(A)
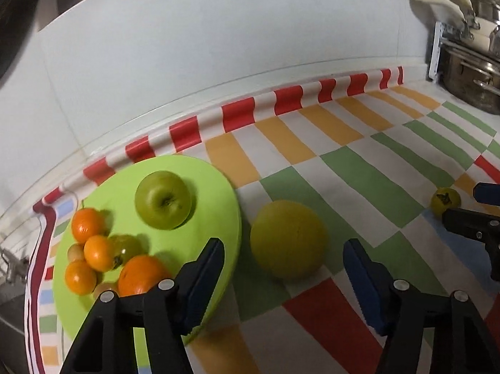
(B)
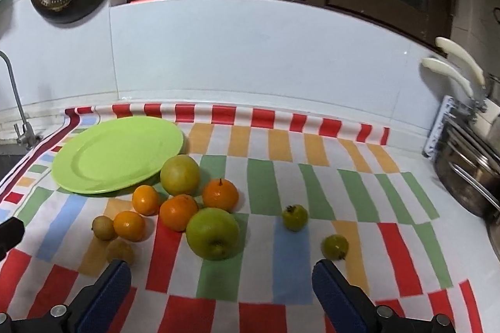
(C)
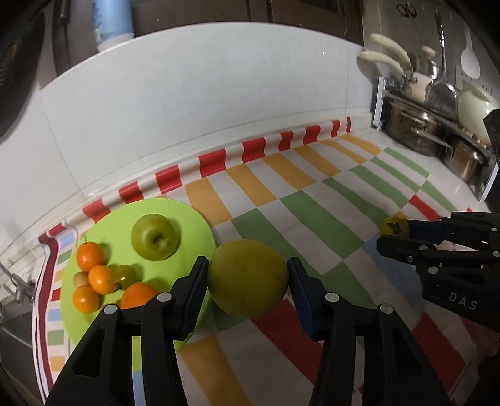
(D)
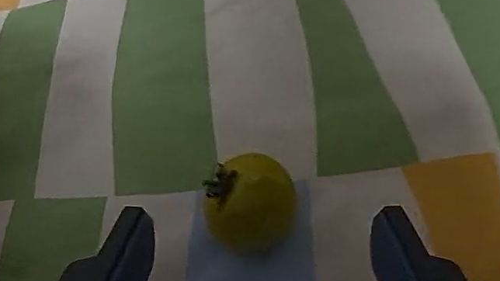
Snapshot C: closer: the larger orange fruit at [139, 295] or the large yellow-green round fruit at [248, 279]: the large yellow-green round fruit
